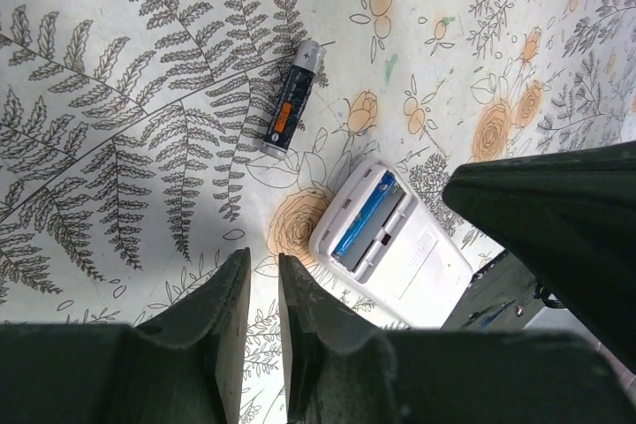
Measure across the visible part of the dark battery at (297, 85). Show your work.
Physical span ≈ 4.0 cm
Edge pixels: (273, 151), (315, 41)
Apparent span = √((315 − 273)² + (151 − 41)²) = 118 px
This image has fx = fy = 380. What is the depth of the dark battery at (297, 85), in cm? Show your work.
Depth = focal length × physical span ÷ apparent span = 380 × 4.0 ÷ 118 = 12.9 cm
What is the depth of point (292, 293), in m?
0.101
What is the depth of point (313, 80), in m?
0.134
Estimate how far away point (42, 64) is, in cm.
9.8
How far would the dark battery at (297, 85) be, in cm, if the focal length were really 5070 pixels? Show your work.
Depth = focal length × physical span ÷ apparent span = 5070 × 4.0 ÷ 118 = 171.9 cm
